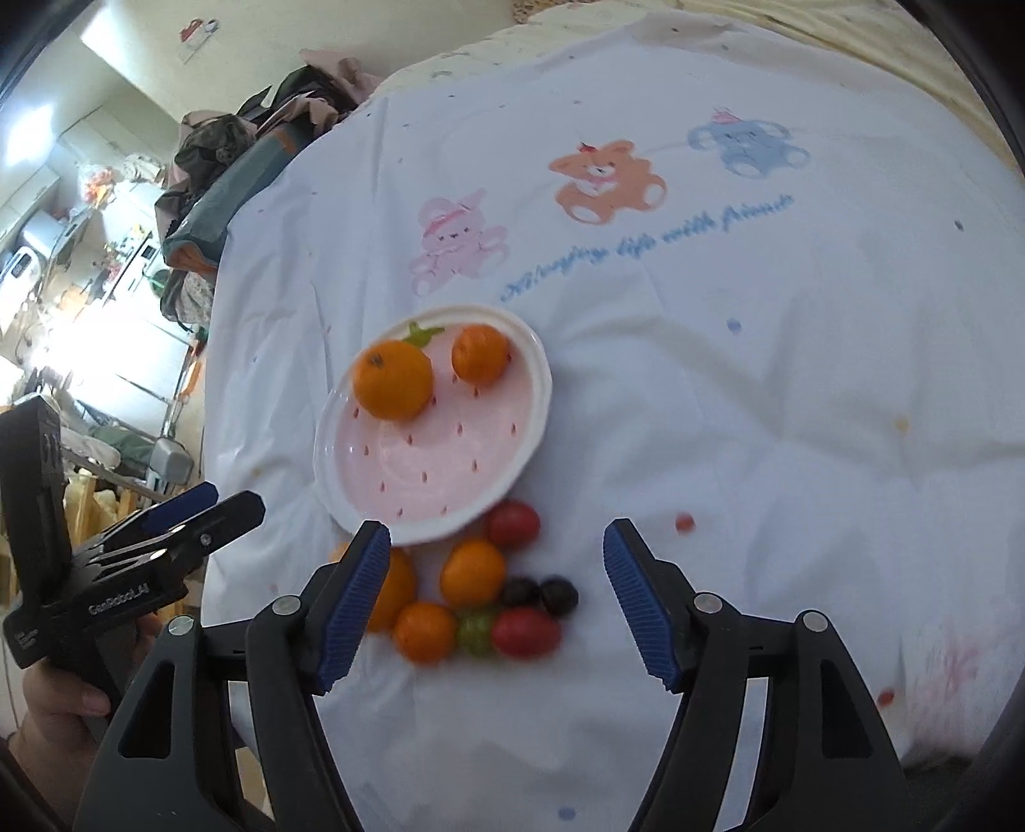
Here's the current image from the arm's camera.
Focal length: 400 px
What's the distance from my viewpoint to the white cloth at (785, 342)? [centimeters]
Roughly 19.6 centimeters
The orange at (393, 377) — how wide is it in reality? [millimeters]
Roughly 62 millimeters
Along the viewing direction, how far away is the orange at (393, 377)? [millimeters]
Roughly 278 millimeters
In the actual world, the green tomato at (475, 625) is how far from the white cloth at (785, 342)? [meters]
Roughly 0.255 meters
